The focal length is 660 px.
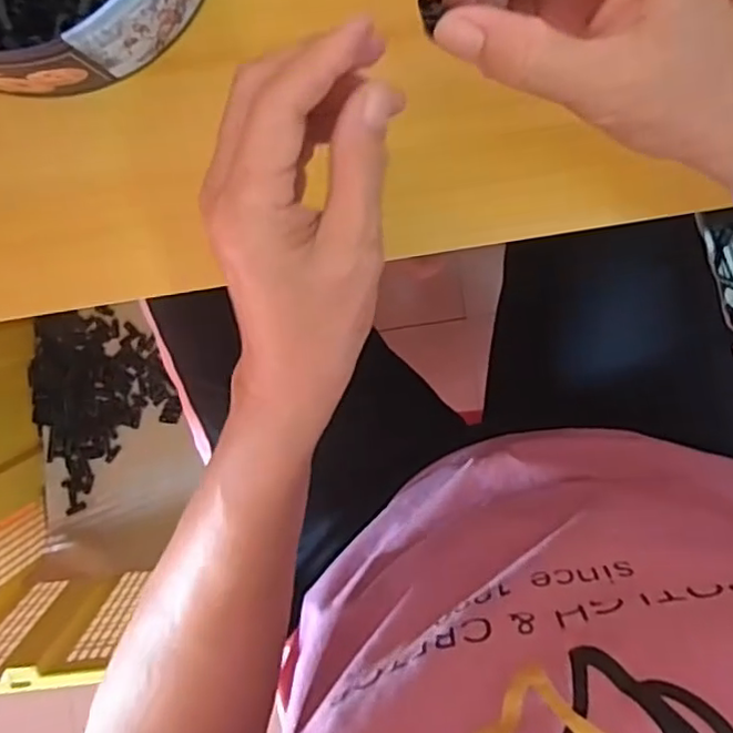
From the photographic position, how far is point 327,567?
0.438 metres

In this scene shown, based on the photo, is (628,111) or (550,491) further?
(550,491)

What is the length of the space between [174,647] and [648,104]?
0.287m

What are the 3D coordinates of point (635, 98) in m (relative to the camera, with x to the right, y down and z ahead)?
(0.092, -0.092, 0.214)

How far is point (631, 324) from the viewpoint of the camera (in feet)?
1.591

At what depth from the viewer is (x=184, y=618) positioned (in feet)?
0.989

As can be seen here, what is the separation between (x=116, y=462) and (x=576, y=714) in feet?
2.538

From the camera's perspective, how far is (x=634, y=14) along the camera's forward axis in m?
0.205

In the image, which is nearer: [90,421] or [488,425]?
[488,425]

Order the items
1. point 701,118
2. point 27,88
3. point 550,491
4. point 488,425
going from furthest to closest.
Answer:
point 488,425 > point 550,491 > point 27,88 > point 701,118

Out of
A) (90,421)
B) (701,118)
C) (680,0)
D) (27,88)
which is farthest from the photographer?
(90,421)

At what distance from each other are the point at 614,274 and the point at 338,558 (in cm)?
27.9

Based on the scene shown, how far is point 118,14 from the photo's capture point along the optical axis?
0.266 metres

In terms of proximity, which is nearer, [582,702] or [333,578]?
[582,702]

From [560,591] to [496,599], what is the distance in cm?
2.5

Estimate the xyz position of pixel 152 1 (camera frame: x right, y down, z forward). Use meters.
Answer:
(-0.098, -0.167, 0.276)

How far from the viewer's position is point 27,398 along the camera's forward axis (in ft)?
2.778

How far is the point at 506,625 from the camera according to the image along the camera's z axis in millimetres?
260

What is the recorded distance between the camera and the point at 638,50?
20.4 centimetres

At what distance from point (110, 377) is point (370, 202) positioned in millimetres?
714

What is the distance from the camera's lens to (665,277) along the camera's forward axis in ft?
1.507

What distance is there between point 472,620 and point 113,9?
288 millimetres

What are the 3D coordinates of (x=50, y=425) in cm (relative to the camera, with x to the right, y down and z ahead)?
(-41.8, 7.0, 88.7)
